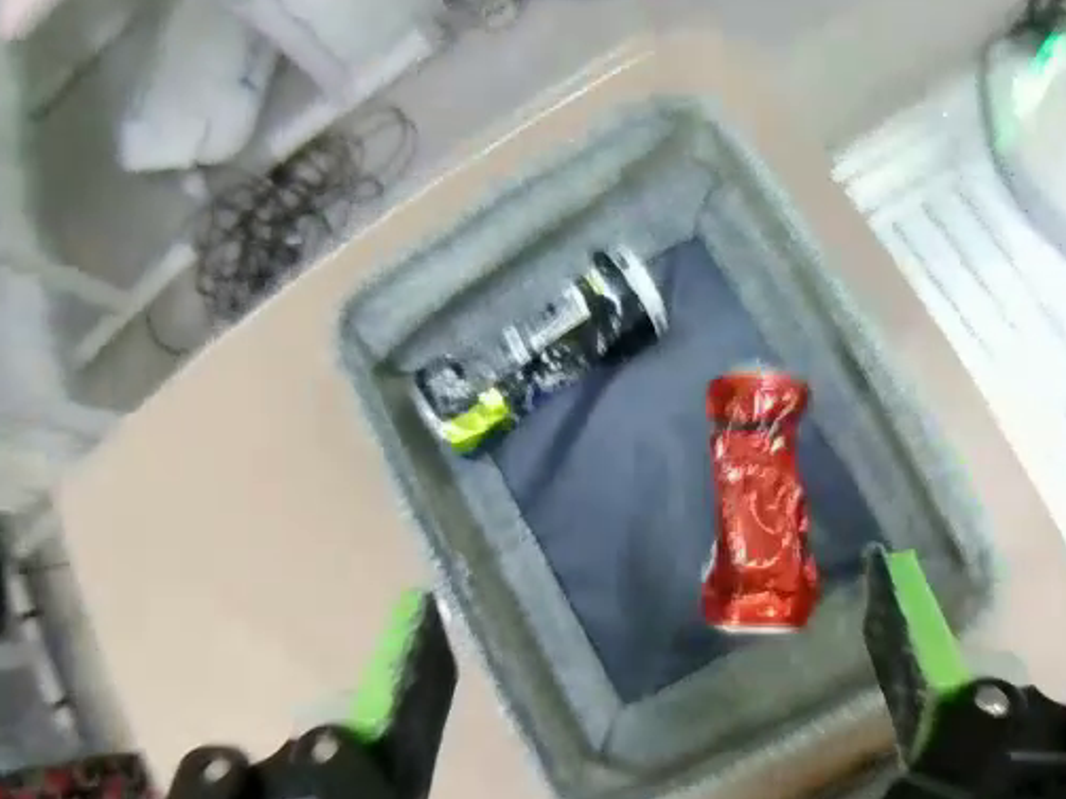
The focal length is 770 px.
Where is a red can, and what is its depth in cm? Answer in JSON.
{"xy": [757, 494], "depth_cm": 34.5}
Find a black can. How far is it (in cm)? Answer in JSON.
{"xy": [547, 350], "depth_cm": 38.4}
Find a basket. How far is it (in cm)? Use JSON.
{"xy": [399, 401], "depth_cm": 39.3}
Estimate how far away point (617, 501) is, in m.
0.40
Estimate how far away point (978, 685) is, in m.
0.10
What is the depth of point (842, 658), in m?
0.36
